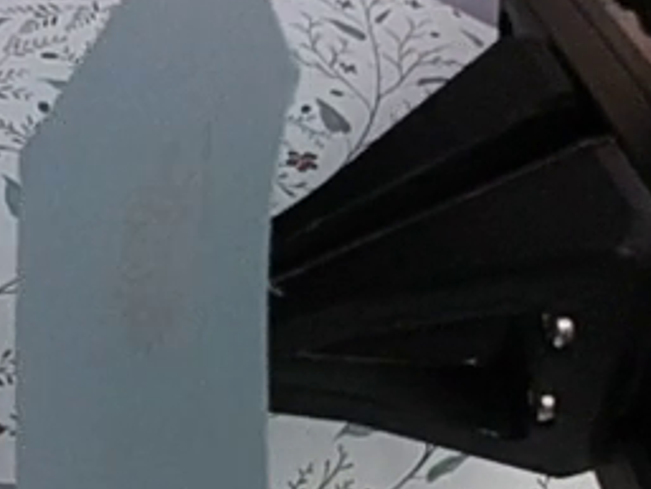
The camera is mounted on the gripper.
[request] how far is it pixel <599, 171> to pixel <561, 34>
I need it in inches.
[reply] Approx. 1.3 inches.
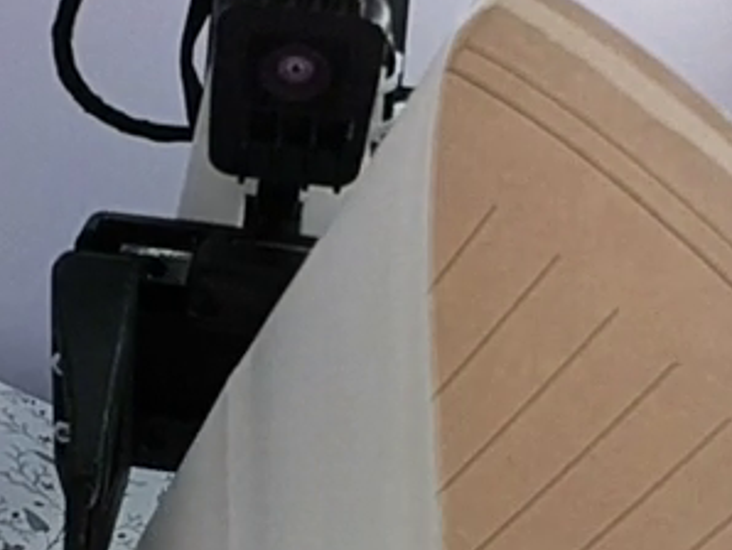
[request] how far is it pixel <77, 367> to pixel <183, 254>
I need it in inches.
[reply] Approx. 2.3 inches.
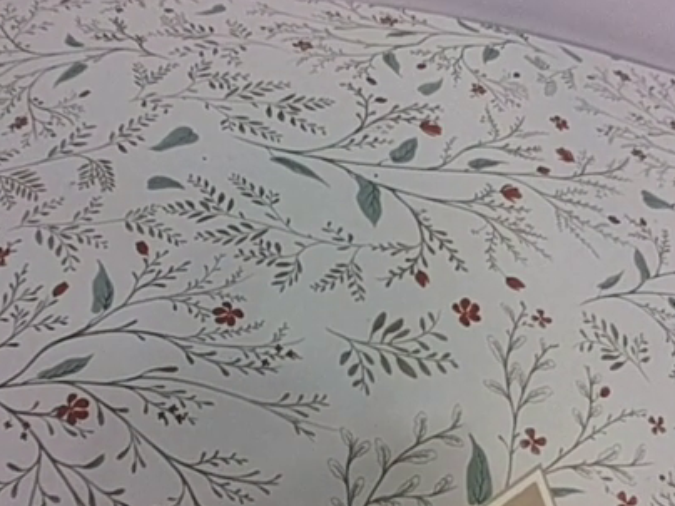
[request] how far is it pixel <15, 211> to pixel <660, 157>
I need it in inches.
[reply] Approx. 19.1 inches.
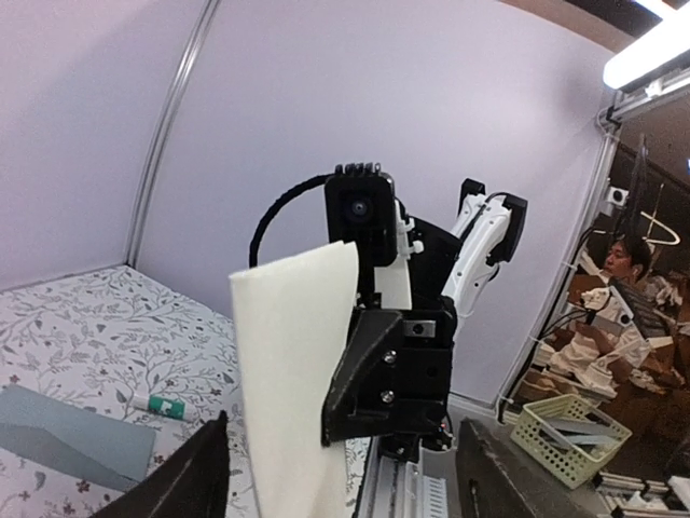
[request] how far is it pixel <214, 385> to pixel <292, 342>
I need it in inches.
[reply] Approx. 20.9 inches.
